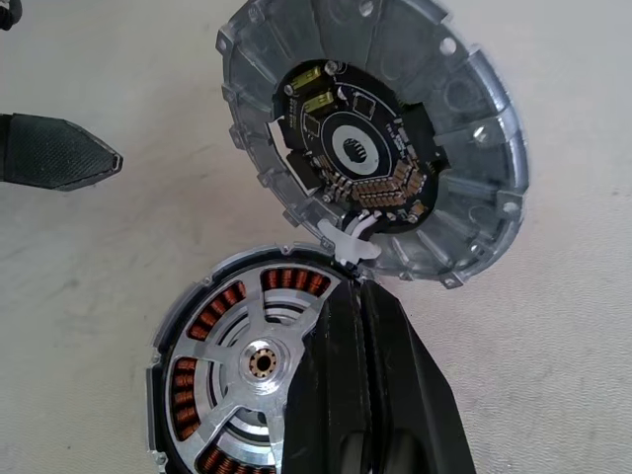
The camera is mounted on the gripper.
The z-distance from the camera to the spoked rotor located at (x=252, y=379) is 12.8 cm.
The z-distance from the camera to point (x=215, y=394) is 13.2 cm.
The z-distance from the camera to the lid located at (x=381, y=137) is 9.6 cm.
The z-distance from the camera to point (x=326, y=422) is 6.1 cm.
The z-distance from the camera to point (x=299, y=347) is 12.9 cm.
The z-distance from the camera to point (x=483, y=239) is 9.0 cm.
